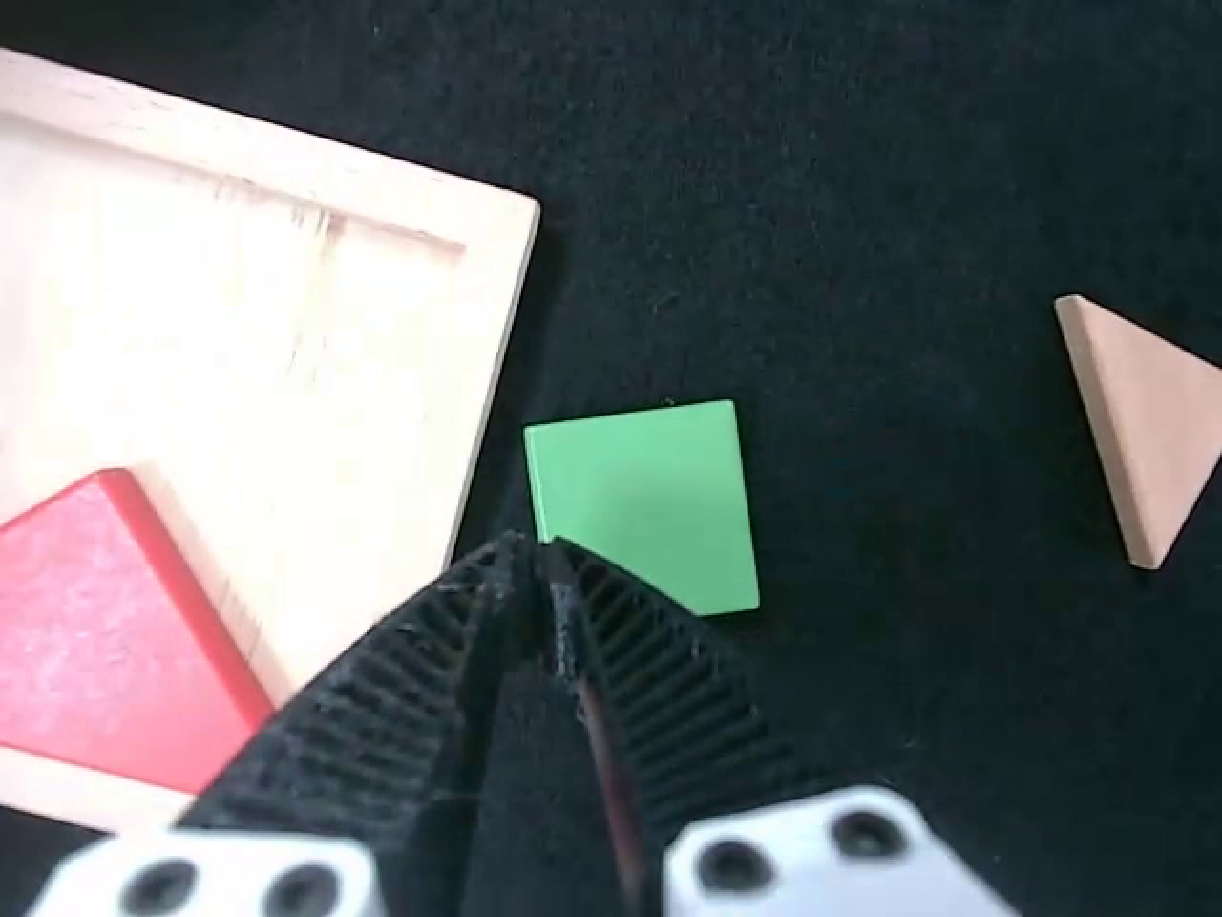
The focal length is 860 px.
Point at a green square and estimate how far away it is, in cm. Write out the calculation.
Position in the image: (644, 501)
Endpoints: (535, 532), (746, 503)
Size in pixels = sqrt((746 - 535)**2 + (532 - 503)**2) = 213 px
Real size ~ 3.7 cm
Distance from the camera = focal length * real size / size in pixels = 860 * 3.7 / 213 = 14.9 cm
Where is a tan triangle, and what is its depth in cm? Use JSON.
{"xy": [1146, 430], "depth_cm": 15.6}
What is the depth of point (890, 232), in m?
0.158
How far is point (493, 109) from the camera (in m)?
0.154
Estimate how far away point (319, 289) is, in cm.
15.3
